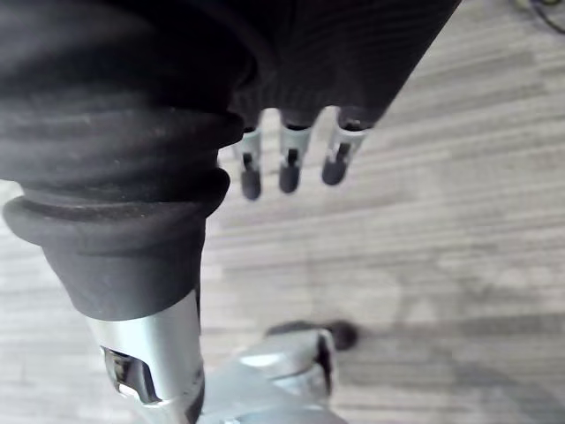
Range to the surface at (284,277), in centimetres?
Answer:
It's 55.2 centimetres away.
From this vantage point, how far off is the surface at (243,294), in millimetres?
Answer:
About 568 millimetres.
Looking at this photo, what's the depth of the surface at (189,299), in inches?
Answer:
That's 3.1 inches.
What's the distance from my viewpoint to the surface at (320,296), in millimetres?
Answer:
About 526 millimetres.
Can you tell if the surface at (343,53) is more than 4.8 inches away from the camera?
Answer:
no
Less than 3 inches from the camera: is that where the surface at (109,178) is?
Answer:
yes
